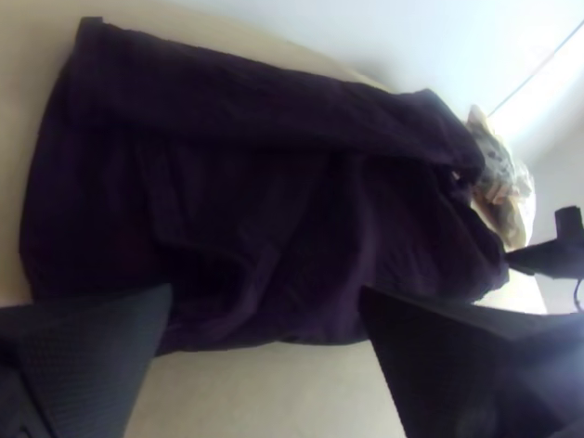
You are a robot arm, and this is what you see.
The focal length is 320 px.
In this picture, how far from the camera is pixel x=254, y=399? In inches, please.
6
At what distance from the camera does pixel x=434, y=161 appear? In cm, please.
28
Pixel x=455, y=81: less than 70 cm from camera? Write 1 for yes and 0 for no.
0
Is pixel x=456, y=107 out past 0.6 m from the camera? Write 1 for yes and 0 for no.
1
